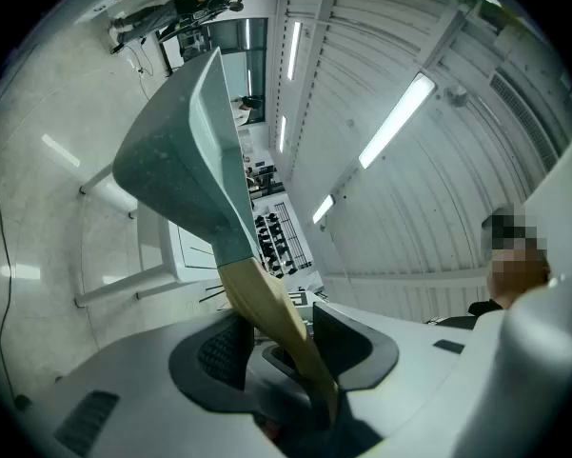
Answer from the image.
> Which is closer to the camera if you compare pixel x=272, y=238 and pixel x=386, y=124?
pixel x=386, y=124
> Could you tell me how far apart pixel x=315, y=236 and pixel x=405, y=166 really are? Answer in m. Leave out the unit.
3.2
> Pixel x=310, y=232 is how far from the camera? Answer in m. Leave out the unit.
4.5
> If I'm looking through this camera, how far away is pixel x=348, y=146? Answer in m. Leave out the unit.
2.2
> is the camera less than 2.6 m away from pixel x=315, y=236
No.
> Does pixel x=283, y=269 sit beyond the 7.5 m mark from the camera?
No.
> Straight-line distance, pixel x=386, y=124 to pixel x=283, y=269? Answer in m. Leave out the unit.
4.0
